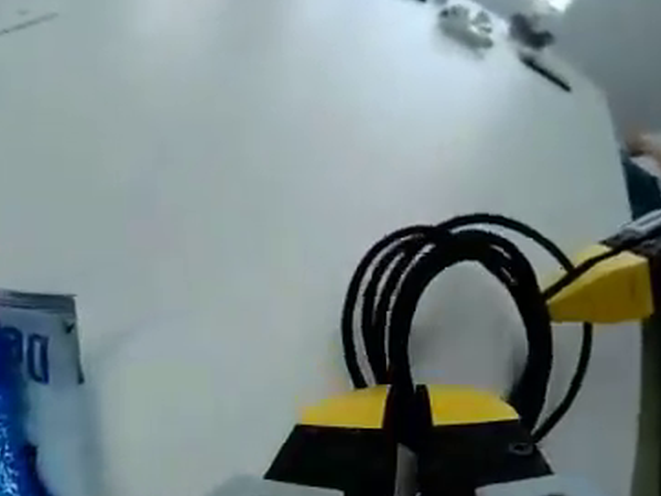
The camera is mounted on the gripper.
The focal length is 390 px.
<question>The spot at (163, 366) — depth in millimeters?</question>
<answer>127</answer>
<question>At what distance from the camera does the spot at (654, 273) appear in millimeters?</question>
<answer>117</answer>
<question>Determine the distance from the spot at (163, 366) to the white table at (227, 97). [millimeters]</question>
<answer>183</answer>
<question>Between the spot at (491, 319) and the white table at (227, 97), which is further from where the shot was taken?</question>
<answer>white table at (227, 97)</answer>
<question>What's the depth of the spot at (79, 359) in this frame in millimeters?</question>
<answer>102</answer>
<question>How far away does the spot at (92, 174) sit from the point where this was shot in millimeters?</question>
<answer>166</answer>
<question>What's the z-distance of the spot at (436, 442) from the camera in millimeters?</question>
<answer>76</answer>
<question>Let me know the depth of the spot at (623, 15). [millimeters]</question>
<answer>1313</answer>
